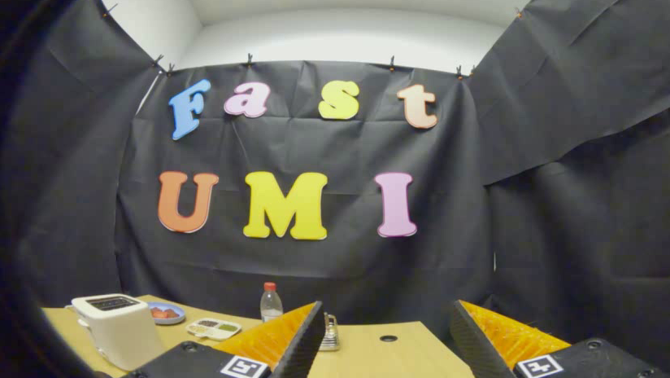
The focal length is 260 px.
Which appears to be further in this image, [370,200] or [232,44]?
[232,44]

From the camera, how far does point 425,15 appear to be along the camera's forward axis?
69.00 inches

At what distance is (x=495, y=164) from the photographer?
3.255ft

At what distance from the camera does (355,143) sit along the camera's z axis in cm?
118.3

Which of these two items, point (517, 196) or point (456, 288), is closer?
point (517, 196)

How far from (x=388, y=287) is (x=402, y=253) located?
0.181 m

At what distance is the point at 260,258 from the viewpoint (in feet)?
3.405

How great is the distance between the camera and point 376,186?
1.118 metres

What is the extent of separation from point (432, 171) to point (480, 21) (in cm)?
206.5

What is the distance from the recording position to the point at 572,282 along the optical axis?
1.595ft

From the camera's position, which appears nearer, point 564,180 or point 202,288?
point 564,180

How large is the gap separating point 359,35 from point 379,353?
2.185m

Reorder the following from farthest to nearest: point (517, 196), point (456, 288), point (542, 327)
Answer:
point (456, 288)
point (517, 196)
point (542, 327)

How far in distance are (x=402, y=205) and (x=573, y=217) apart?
0.690 meters

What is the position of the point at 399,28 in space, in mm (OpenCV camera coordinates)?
(434, -1500, 1708)

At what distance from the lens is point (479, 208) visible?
1.027m

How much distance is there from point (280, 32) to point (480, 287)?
2.385m

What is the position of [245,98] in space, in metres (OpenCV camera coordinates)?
(-0.488, -0.524, 1.233)

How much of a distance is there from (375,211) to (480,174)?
20.77 inches

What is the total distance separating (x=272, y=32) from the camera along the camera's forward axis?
175.0cm

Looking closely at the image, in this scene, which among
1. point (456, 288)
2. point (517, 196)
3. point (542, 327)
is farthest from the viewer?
point (456, 288)

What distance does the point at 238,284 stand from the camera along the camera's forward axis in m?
0.995

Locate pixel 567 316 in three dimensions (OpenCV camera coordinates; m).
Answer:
(0.675, 0.473, 0.463)
